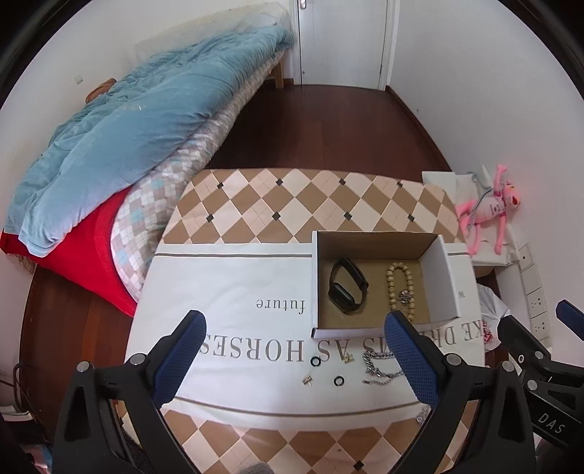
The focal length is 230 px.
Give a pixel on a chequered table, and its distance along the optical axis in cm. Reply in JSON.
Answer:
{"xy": [292, 193], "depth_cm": 40.4}

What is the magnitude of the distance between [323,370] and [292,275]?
5.57 inches

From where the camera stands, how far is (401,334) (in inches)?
3.50

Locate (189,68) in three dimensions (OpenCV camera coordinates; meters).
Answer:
(-0.341, -0.590, 0.497)

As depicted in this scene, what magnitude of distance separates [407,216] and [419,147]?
1241 mm

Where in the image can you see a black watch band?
(347, 286)

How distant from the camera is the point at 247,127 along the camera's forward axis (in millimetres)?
1377

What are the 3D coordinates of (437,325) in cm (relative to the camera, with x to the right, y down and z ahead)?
(18.2, 9.9, 22.9)

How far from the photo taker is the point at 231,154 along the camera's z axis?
1211 millimetres

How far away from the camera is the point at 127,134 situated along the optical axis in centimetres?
33.9

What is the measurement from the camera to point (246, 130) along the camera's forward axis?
53.16 inches

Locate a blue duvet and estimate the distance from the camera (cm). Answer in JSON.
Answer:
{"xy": [128, 134], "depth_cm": 33.9}

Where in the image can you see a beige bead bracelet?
(399, 287)

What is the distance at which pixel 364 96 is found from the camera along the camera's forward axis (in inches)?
65.48

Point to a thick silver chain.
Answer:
(368, 364)

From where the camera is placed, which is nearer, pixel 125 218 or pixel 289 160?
pixel 125 218

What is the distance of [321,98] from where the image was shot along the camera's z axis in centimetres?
162.4

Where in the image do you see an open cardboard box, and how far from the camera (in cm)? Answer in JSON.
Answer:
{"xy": [449, 277], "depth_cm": 23.3}

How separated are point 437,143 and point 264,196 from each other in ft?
4.348

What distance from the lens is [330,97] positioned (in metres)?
1.639

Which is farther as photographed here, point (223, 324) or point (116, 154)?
point (116, 154)

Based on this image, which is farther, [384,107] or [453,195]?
[384,107]

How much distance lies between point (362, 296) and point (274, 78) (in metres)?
2.282
